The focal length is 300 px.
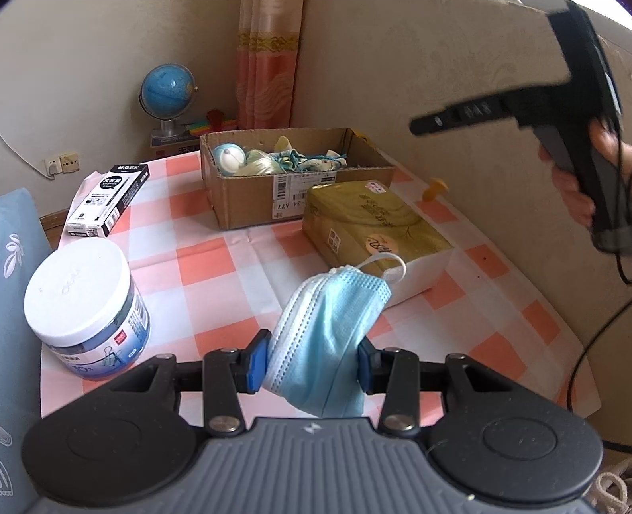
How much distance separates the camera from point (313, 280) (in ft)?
0.479

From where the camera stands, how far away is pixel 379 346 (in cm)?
24.4

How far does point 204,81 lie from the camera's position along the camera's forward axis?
3.292ft

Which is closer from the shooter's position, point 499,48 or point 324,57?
point 499,48

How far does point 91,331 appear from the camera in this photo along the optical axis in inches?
5.86

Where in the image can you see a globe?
(168, 90)

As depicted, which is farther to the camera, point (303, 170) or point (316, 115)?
point (316, 115)

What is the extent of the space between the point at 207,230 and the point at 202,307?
108mm

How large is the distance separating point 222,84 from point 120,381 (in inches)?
50.68

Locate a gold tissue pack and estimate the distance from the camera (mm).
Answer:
(375, 225), 266 mm

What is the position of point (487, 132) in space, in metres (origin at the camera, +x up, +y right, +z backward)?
(0.186, 0.255, -0.360)

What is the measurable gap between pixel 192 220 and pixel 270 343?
255 mm

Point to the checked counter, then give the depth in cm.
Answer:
(220, 273), 27.9 cm

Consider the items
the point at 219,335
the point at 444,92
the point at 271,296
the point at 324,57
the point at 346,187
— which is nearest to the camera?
the point at 219,335

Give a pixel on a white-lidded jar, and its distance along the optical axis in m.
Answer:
(84, 305), 0.153 m

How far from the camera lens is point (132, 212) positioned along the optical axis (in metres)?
0.334

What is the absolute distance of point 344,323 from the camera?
134mm

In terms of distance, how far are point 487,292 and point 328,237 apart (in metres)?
0.203

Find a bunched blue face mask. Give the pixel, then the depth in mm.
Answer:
(327, 341), 128 mm

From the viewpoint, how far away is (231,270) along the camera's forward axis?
0.285 meters

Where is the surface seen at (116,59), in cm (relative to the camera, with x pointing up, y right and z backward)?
(76.1, -75.4, -74.5)

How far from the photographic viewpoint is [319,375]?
0.409 ft
